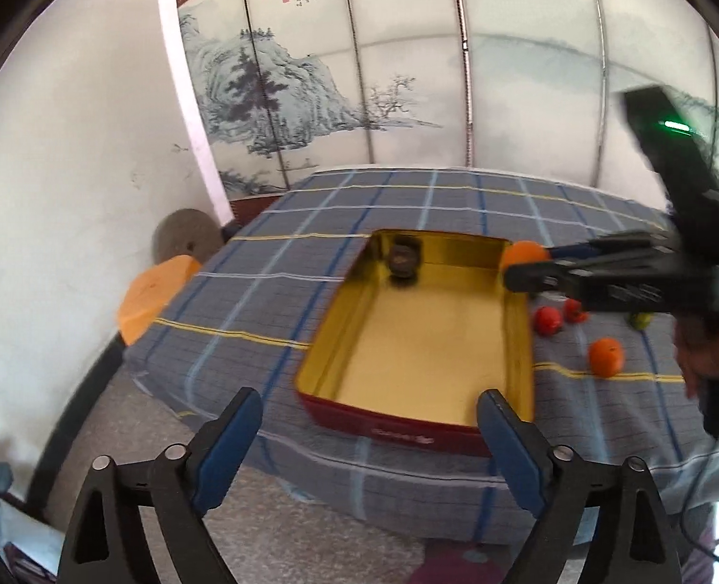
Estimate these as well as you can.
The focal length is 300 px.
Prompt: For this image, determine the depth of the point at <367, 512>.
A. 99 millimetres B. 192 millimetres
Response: B

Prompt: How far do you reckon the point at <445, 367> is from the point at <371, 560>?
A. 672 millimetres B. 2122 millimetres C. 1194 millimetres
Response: A

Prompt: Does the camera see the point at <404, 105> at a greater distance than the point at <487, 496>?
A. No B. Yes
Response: B

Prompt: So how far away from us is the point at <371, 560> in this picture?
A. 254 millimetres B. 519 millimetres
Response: B

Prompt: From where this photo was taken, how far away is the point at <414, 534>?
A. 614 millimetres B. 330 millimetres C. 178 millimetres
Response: C

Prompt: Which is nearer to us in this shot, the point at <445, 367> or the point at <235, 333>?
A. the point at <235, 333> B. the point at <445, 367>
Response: B

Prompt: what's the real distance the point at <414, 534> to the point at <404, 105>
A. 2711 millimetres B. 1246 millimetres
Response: B

